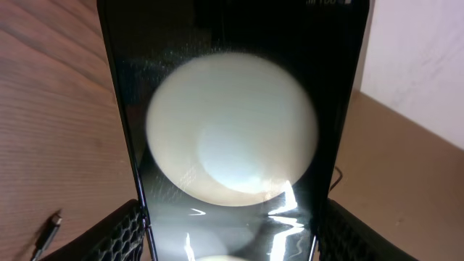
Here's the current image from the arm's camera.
How much up-down offset separates the phone @ (232, 130) from the TCP's approach line in the tool frame?
Go 39 millimetres up.
